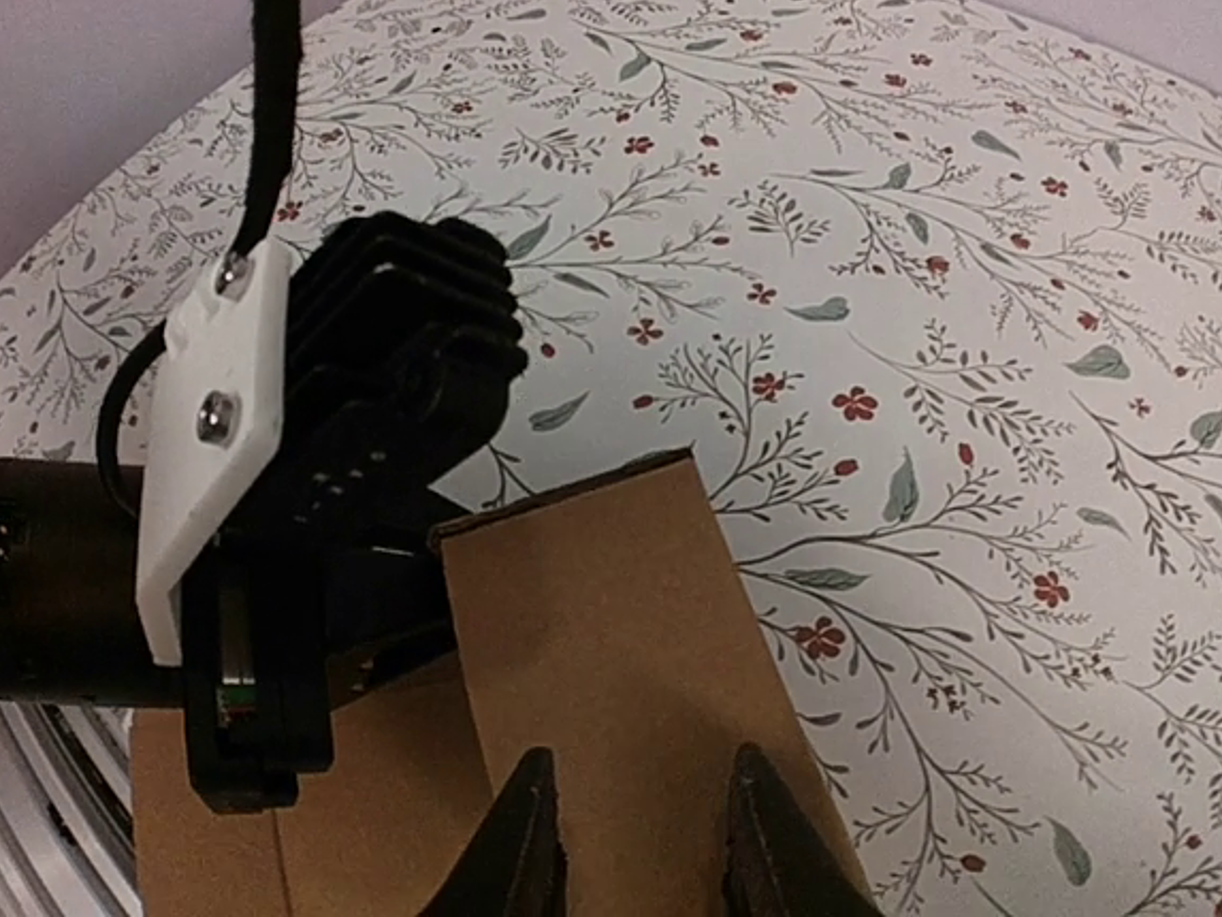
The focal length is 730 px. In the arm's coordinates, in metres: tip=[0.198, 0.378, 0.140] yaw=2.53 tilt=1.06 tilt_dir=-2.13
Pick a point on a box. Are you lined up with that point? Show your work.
Box: pixel (613, 649)
Spot straight below the gripper: (656, 793)
Error right in the image ≈ -0.007 m
Error up in the image ≈ 0.028 m
Image right, in the arm's axes = (cos(yaw), sin(yaw)) = (cos(2.53), sin(2.53)) = (-0.819, 0.574)
Image up, in the arm's axes = (-sin(yaw), cos(yaw)) = (-0.574, -0.819)
Move = error right · image right + error up · image up = -0.007 · (-0.819, 0.574) + 0.028 · (-0.574, -0.819) = (-0.010, -0.027) m
New position = tip + move = (0.198, 0.378) + (-0.010, -0.027) = (0.188, 0.351) m
Length of the move = √((-0.010)² + (-0.027)²) = 0.029 m
Lined up (within 0.02 m)? 0.029 ≥ 0.02, so no
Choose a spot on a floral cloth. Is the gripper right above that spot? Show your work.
Floral cloth: pixel (954, 278)
Spot straight below the gripper: (656, 793)
Error right in the image ≈ 0.138 m
Error up in the image ≈ 0.215 m
Image right, in the arm's axes = (cos(yaw), sin(yaw)) = (cos(2.53), sin(2.53)) = (-0.819, 0.574)
Image up, in the arm's axes = (-sin(yaw), cos(yaw)) = (-0.574, -0.819)
Move = error right · image right + error up · image up = 0.138 · (-0.819, 0.574) + 0.215 · (-0.574, -0.819) = (-0.236, -0.097) m
New position = tip + move = (0.198, 0.378) + (-0.236, -0.097) = (-0.038, 0.281) m
Length of the move = √((-0.236)² + (-0.097)²) = 0.255 m
Lined up (within 0.02 m)? 0.255 ≥ 0.02, so no
